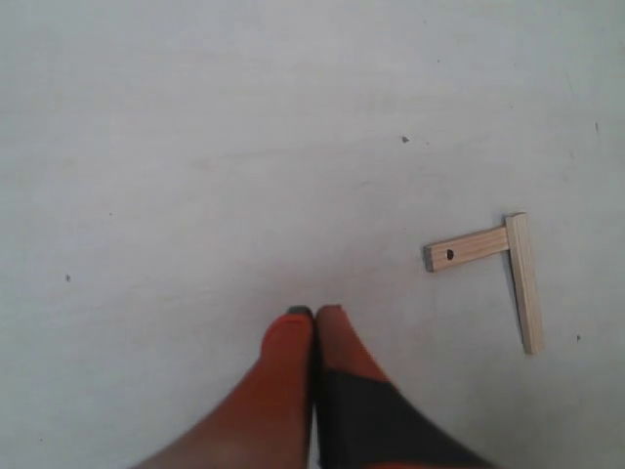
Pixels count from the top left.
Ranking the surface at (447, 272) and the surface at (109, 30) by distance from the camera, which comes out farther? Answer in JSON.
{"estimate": "surface at (447, 272)"}
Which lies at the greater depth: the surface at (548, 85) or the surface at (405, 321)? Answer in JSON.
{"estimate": "surface at (548, 85)"}
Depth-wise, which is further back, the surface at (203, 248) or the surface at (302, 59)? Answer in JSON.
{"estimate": "surface at (302, 59)"}
